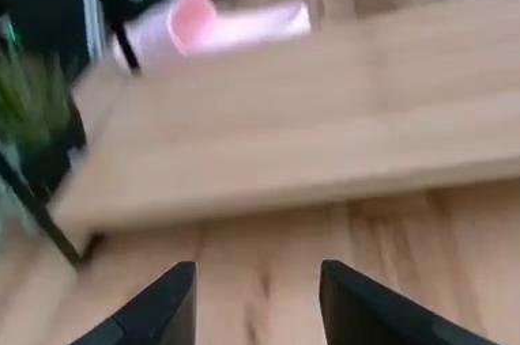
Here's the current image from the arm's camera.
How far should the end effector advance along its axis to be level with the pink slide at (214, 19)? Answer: The axial distance from the jaws to the pink slide at (214, 19) is 441 millimeters.
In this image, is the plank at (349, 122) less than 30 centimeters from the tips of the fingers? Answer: Yes.
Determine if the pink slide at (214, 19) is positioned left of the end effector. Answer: Yes.
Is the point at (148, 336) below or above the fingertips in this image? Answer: The point at (148, 336) appears below the fingertips in the image.
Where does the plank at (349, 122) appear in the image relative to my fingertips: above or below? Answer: In the image, the plank at (349, 122) is above the fingertips.
